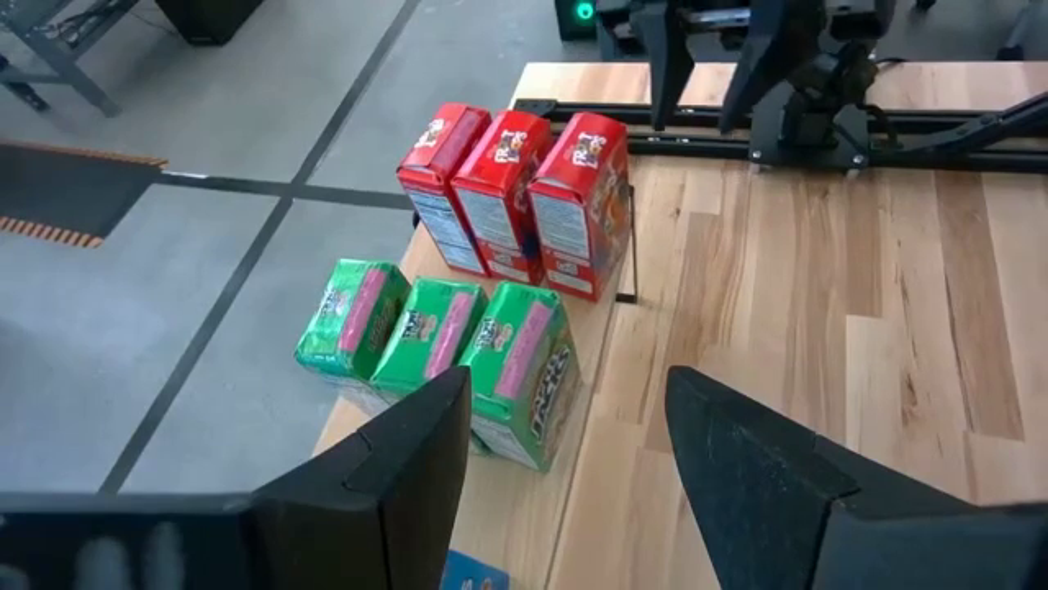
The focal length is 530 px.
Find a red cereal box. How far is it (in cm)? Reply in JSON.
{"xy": [493, 177], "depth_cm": 34.3}
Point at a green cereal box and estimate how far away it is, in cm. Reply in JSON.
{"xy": [339, 349], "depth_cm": 29.8}
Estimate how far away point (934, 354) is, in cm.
49.0
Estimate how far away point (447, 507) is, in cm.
8.7
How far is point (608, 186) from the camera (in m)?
0.356
